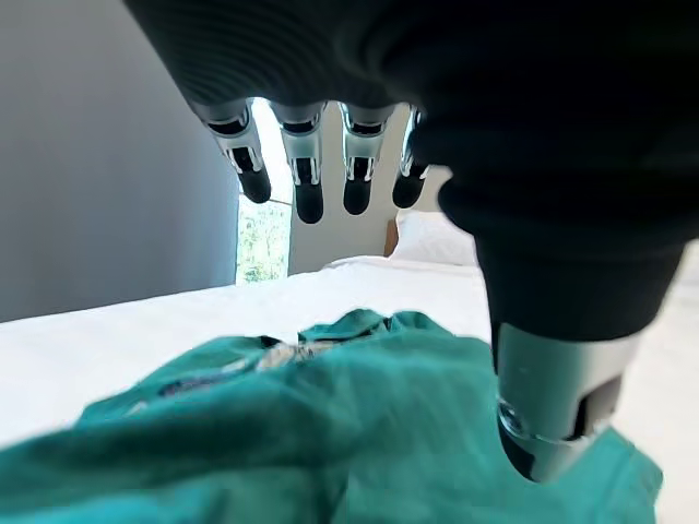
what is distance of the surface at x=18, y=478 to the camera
It's about 14.6 centimeters away.

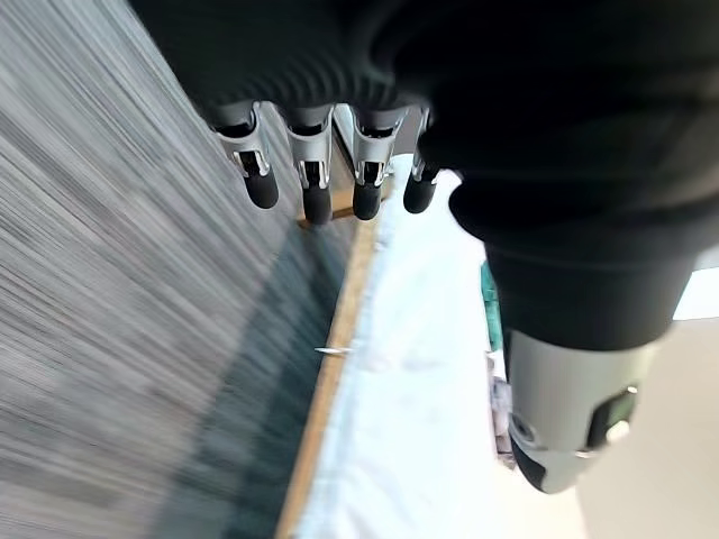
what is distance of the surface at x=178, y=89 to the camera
It's about 77.2 centimeters away.

